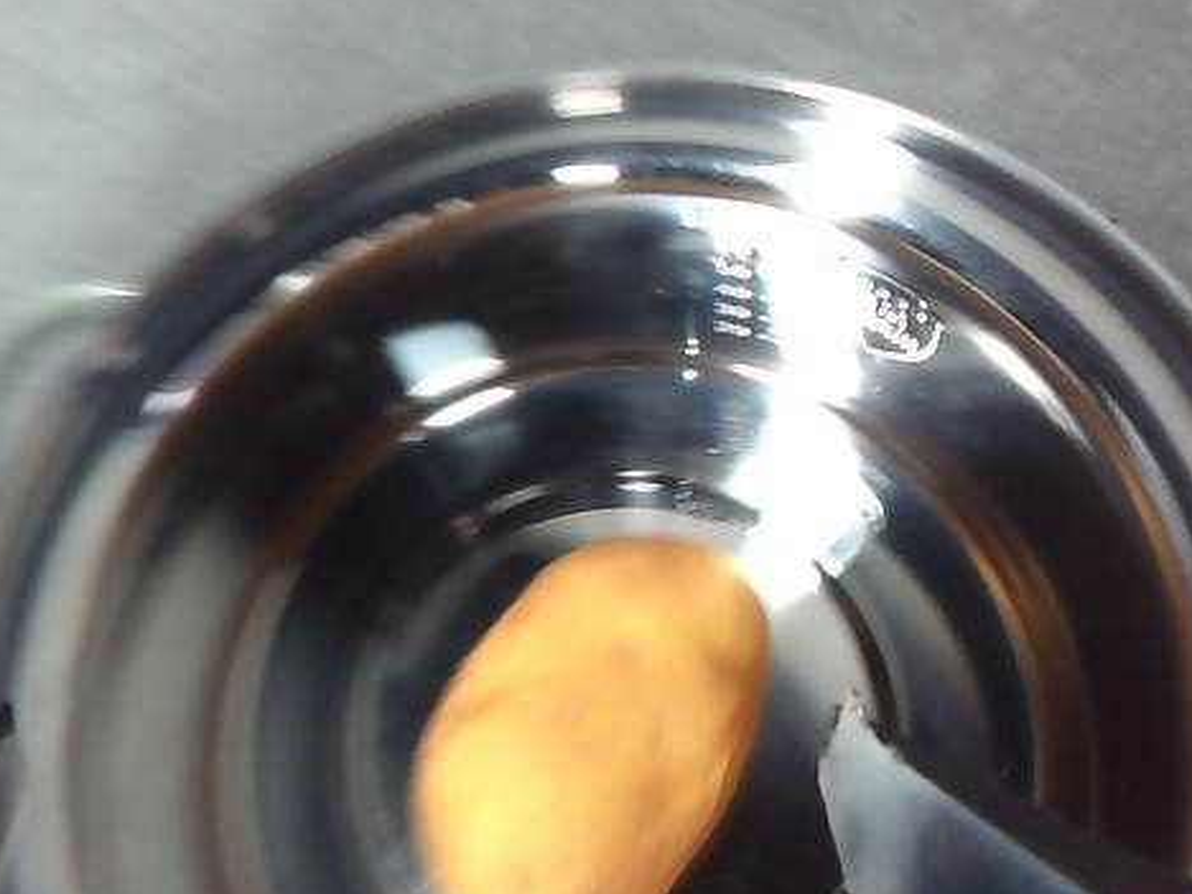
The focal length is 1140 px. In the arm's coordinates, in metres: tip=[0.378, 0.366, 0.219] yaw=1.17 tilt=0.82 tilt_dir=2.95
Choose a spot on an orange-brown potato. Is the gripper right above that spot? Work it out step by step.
Orange-brown potato: pixel (592, 750)
Spot straight below the gripper: (527, 853)
Gap right in the picture ≈ 0.013 m
Gap up in the picture ≈ 0.018 m
Picture right, in the arm's axes = (cos(yaw), sin(yaw)) = (cos(1.17), sin(1.17)) = (0.390, 0.921)
Picture up, in the arm's axes = (-sin(yaw), cos(yaw)) = (-0.921, 0.390)
Move = gap right × picture right + gap up × picture up = 0.013 × (0.390, 0.921) + 0.018 × (-0.921, 0.390) = (-0.012, 0.019) m
Target = tip + move = (0.378, 0.366) + (-0.012, 0.019) = (0.366, 0.385) m
Length of the move = √((-0.012)² + 0.019²) = 0.022 m
Lined up (within 0.02 m)? 0.022 ≥ 0.02, so no
